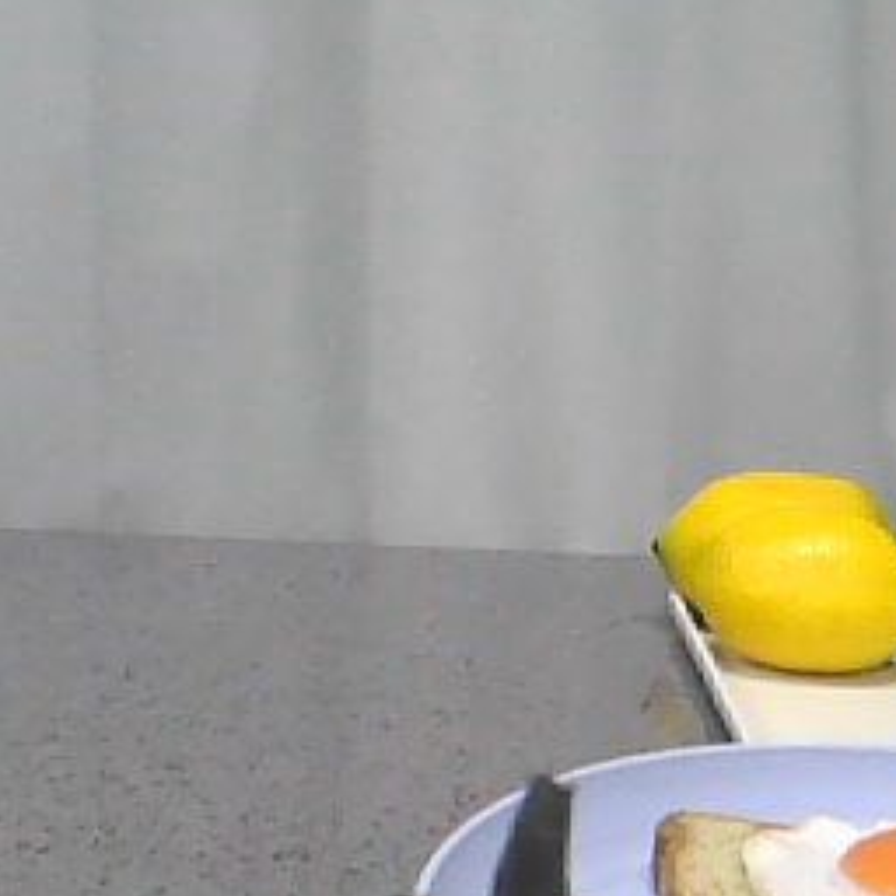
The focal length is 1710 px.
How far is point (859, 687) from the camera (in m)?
0.607
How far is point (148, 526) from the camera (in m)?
0.782
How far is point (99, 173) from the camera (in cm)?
73.1
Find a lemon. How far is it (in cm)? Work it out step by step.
Location: (813, 589)
Edge pixels: (813, 505), (813, 670)
Apparent size = 670 - 505 = 165 px
Physical size ~ 6.0 cm
Depth = focal length * physical size / apparent size = 1710 * 6.0 / 165 = 62.2 cm
